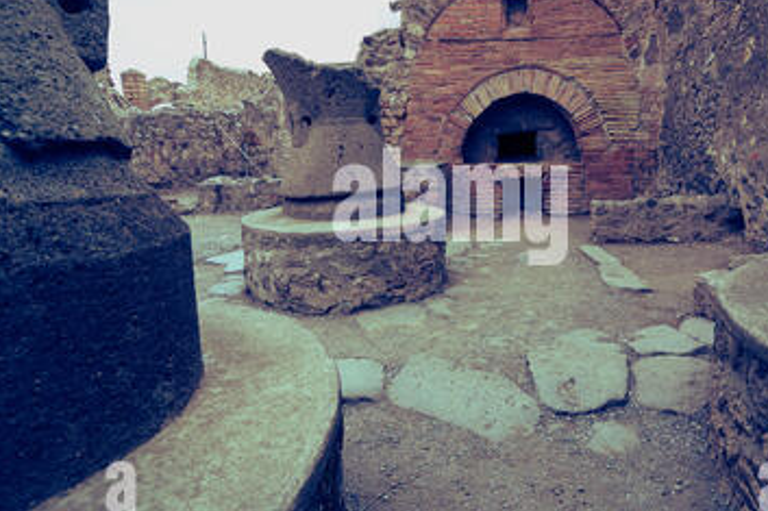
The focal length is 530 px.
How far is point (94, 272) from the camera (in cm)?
144.4
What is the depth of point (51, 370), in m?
1.39
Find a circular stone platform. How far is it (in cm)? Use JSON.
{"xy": [227, 449], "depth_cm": 151.5}
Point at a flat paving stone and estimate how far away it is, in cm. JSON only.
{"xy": [464, 399], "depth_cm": 247.8}
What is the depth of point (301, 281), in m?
3.32
